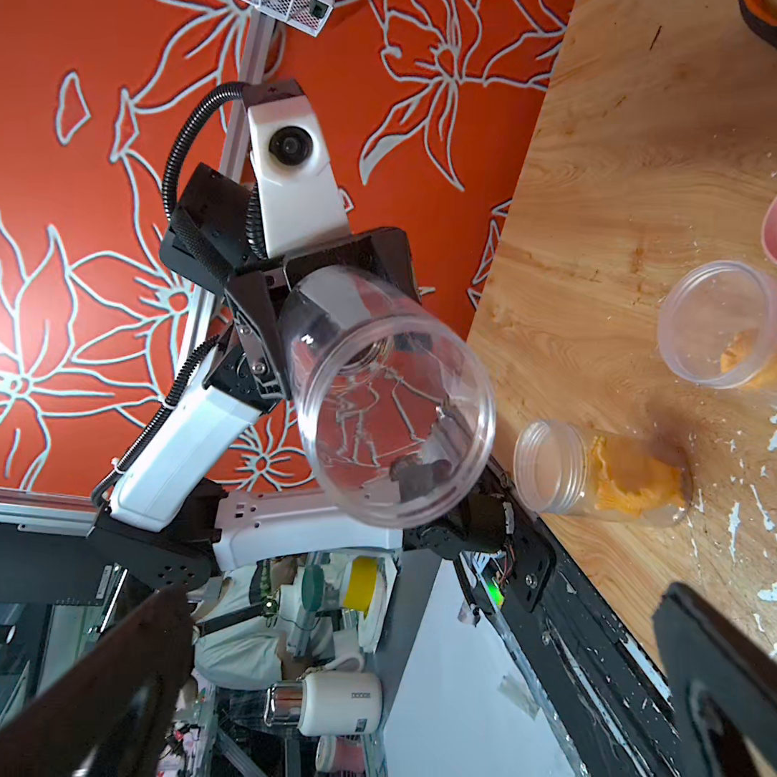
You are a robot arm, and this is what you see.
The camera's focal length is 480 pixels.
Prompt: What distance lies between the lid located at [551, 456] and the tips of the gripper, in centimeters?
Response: 27.2 centimeters

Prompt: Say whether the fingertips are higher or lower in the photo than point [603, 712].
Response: higher

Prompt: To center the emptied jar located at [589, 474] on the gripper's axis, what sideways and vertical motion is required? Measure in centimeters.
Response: right 11.7 centimeters; down 15.1 centimeters

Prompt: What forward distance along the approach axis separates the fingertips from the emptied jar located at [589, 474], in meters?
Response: 0.209 meters

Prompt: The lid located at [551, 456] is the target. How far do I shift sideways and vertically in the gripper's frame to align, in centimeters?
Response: right 8.9 centimeters; down 14.1 centimeters

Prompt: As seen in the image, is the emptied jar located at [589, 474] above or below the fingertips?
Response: above

